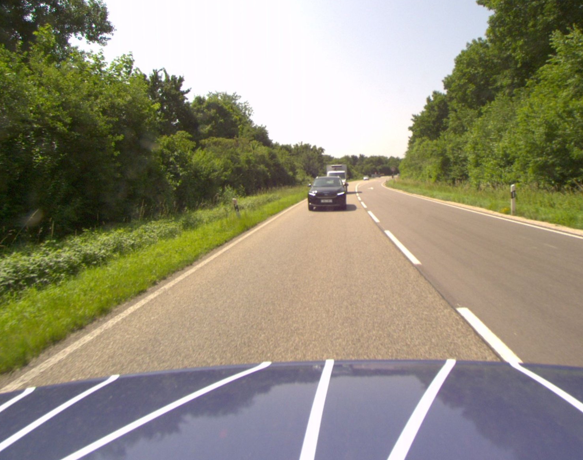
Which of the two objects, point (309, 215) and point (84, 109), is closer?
point (84, 109)

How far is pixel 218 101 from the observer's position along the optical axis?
4926 cm

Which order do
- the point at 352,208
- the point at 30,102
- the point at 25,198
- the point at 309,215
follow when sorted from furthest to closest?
the point at 352,208
the point at 309,215
the point at 30,102
the point at 25,198

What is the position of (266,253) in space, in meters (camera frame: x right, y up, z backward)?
(-0.52, -0.50, -8.53)

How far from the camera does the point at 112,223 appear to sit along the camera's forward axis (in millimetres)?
15079

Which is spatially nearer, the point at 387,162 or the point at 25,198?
the point at 25,198

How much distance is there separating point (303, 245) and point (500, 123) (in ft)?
77.2

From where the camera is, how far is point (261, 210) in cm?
1833

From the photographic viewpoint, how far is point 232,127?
50218 millimetres

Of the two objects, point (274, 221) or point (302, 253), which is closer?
point (302, 253)

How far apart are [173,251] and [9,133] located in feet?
17.2

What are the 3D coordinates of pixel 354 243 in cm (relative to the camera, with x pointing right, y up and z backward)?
(164, -32, -916)

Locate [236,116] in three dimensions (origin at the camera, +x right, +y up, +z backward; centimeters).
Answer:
(-783, 1664, -5190)

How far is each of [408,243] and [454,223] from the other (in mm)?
3955

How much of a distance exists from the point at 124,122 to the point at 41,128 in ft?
10.7

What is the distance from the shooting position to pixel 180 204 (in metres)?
18.8

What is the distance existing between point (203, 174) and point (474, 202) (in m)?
14.4

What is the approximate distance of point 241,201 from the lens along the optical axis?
2364 cm

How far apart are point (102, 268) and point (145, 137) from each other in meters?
8.42

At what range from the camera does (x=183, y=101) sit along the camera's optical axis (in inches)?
1300

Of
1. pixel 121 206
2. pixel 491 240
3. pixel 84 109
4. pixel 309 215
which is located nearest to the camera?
pixel 491 240

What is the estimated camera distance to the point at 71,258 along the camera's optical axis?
296 inches

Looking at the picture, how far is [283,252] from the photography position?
8.53m
